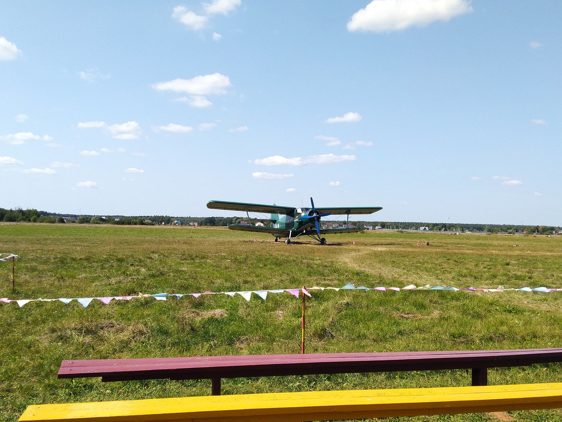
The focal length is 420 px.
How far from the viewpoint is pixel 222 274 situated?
13082mm

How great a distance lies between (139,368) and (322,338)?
3.72 m

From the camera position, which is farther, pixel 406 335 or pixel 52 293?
pixel 52 293

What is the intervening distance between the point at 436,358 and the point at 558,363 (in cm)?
285

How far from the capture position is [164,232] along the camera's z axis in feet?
208

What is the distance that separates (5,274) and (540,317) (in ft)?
45.8

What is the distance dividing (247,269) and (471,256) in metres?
16.1

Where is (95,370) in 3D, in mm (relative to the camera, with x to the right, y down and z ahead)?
(-1463, 1260, 3251)

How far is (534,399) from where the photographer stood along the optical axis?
2.84 metres

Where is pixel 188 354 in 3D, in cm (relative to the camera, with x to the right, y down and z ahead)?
(-123, 191, 551)

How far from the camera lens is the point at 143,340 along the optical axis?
604 cm

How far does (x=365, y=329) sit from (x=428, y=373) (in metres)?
1.89

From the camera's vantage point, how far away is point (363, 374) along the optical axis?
16.2 feet

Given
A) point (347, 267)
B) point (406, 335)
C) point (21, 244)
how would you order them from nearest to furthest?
point (406, 335), point (347, 267), point (21, 244)

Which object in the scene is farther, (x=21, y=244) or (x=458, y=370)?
(x=21, y=244)

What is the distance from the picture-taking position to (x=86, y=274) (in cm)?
1251

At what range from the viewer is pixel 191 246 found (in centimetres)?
2838

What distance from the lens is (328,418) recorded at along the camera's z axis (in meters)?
2.66

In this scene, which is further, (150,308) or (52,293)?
(52,293)

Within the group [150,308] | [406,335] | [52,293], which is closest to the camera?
[406,335]

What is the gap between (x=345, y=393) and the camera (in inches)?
115

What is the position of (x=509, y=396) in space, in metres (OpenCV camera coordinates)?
(1.57, 1.28, 2.87)

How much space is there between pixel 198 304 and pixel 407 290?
4.97m
